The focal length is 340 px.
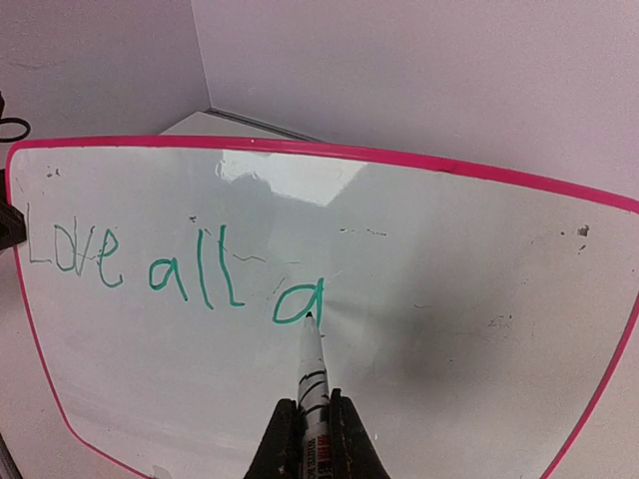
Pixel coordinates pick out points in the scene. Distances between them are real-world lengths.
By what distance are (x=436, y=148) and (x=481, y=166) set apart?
46.1 centimetres

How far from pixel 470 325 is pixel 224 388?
0.452 ft

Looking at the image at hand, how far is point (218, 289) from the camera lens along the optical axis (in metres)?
0.165

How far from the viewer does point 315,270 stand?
0.492 feet

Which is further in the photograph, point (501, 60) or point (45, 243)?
point (501, 60)

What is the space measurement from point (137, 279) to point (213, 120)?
67.7cm

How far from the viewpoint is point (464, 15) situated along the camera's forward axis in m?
0.368

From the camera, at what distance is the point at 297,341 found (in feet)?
0.531

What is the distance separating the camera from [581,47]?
11.47 inches

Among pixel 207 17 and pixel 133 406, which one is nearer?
pixel 133 406

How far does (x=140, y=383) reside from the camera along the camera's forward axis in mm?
204

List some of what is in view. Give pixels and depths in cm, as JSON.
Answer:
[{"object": "marker", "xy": [312, 367], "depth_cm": 11.3}]

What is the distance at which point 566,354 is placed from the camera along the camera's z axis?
0.424ft

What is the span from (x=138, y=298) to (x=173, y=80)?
28.86 inches

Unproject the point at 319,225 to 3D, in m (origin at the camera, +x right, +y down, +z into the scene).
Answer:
(0.003, -0.007, 0.144)

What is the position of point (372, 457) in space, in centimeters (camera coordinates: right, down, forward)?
(1.3, 4.7, 6.4)

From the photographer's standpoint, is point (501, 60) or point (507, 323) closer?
point (507, 323)

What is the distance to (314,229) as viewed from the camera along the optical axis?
5.71 inches
